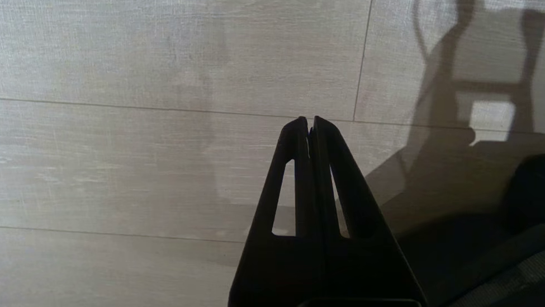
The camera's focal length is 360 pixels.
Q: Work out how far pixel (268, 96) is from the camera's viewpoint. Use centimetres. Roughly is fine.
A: Approximately 44 cm.
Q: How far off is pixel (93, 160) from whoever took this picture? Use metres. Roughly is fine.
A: I'd say 0.49 m.
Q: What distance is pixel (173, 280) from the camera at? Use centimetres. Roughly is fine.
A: It's 58 cm away.
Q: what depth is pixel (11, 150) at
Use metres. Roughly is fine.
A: It's about 0.49 m away.
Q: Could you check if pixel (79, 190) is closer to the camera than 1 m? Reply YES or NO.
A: YES
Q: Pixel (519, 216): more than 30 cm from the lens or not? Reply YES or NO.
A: YES
